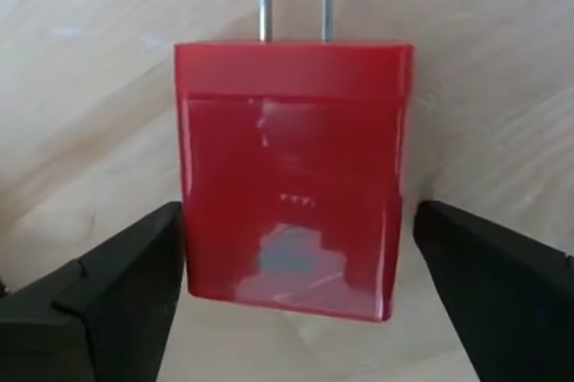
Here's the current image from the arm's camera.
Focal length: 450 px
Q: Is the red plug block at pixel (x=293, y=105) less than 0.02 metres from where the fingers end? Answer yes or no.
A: no
